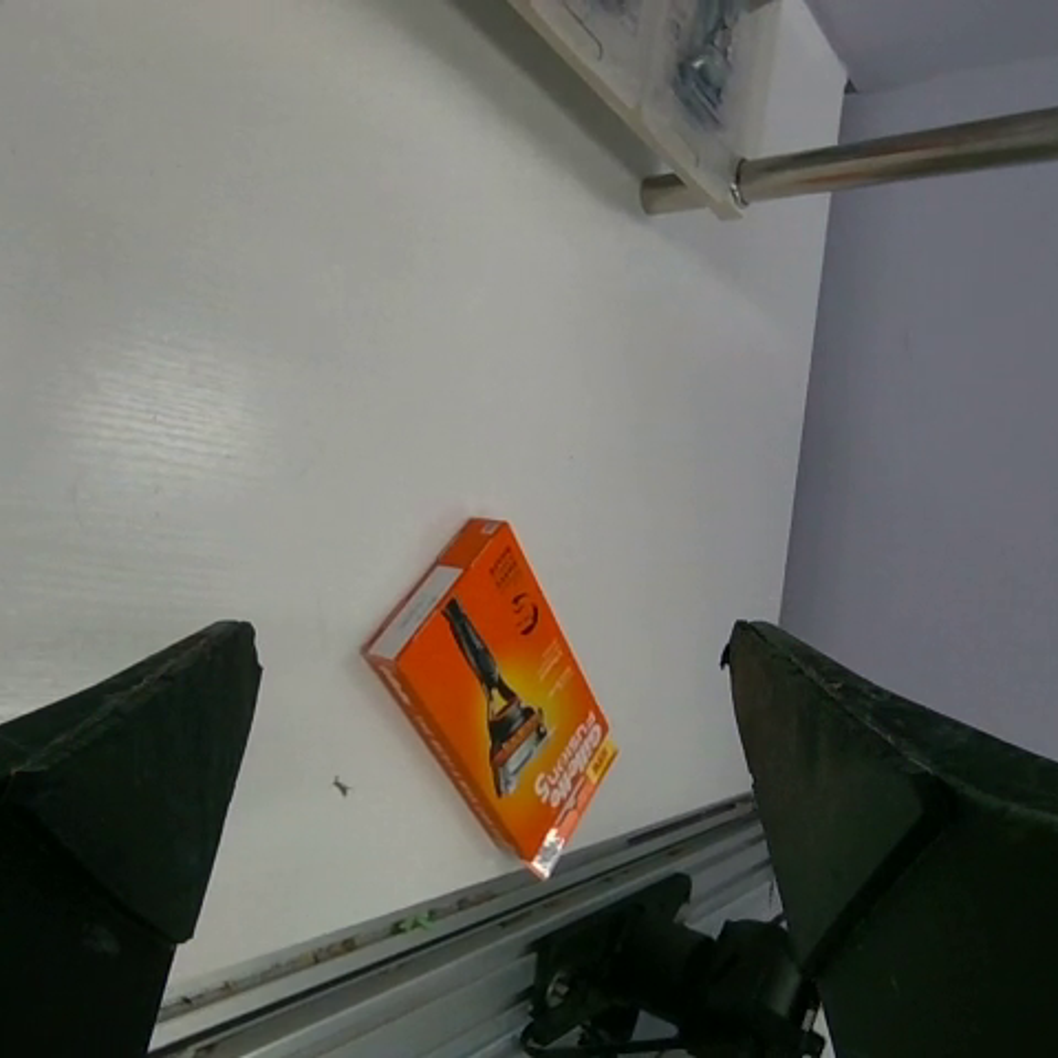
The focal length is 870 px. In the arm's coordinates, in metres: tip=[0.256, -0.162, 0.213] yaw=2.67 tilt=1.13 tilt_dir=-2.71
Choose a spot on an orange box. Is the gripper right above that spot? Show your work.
Orange box: at (472, 660)
Going straight down, the gripper lands at: (1, 558)
Gap right in the image: about 0.205 m
Gap up in the image: about -0.069 m
Image right, in the arm's axes = (cos(yaw), sin(yaw)) = (cos(2.67), sin(2.67)) = (-0.891, 0.454)
Image up, in the arm's axes = (-sin(yaw), cos(yaw)) = (-0.454, -0.891)
Move = gap right * image right + gap up * image up = 0.205 * (-0.891, 0.454) + (-0.069) * (-0.454, -0.891) = (-0.151, 0.155) m
Target = tip + move = (0.256, -0.162) + (-0.151, 0.155) = (0.105, -0.007) m
Distance to move = sqrt((-0.151)^2 + 0.155^2) = 0.216 m
Lined up (within 0.02 m)? 0.216 >= 0.02, so no
